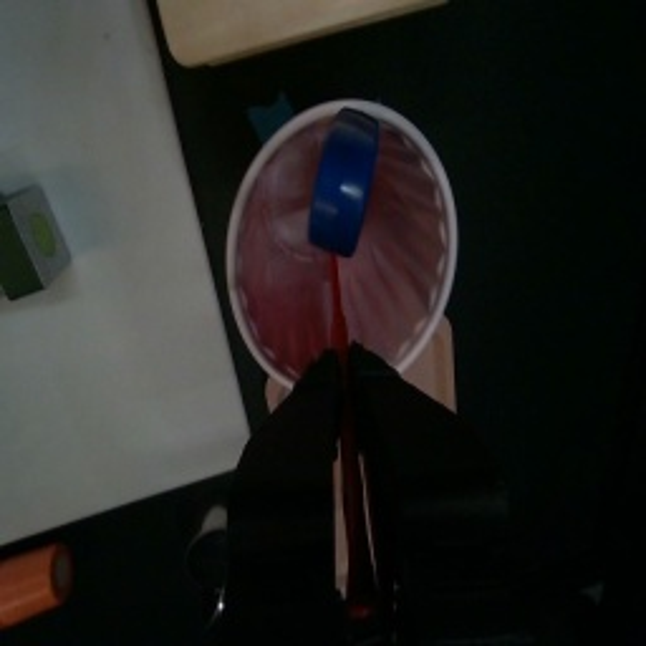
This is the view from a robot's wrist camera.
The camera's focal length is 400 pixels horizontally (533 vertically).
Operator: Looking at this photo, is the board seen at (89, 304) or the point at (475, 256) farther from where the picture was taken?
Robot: The point at (475, 256)
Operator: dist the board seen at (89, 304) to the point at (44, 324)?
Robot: 33 mm
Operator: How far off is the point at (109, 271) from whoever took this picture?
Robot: 266 mm
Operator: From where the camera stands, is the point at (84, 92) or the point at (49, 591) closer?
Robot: The point at (84, 92)
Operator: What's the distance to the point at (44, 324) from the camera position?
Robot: 270 mm
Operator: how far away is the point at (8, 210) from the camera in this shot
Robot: 213 mm
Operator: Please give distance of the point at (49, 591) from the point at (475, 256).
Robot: 393 mm
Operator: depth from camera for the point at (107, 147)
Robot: 240 mm
